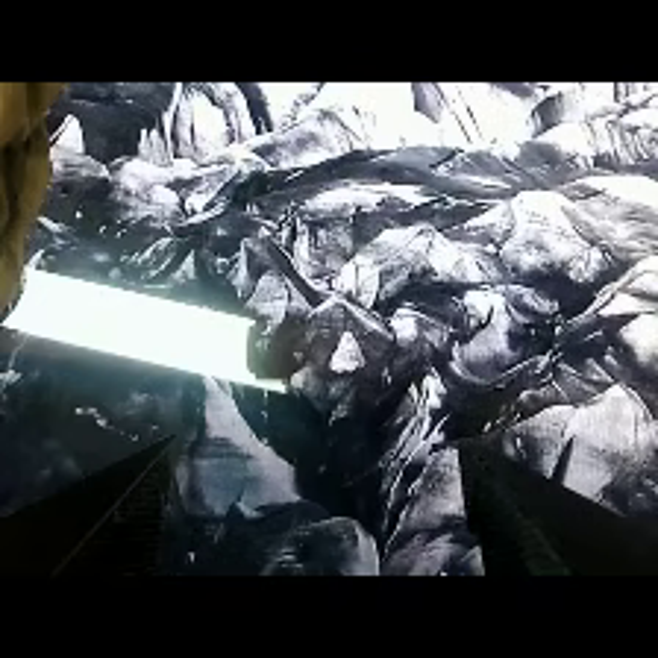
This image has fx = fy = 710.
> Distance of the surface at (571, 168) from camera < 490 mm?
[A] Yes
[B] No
[A] Yes
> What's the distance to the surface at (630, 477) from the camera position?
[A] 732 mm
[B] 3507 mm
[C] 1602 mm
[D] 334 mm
[D] 334 mm
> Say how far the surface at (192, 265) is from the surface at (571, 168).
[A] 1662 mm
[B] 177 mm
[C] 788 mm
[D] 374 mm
[B] 177 mm
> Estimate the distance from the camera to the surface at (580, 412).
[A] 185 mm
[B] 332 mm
[B] 332 mm
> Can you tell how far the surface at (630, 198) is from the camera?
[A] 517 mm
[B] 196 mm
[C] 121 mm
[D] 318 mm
[D] 318 mm
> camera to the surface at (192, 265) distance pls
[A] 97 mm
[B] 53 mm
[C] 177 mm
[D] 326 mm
[D] 326 mm
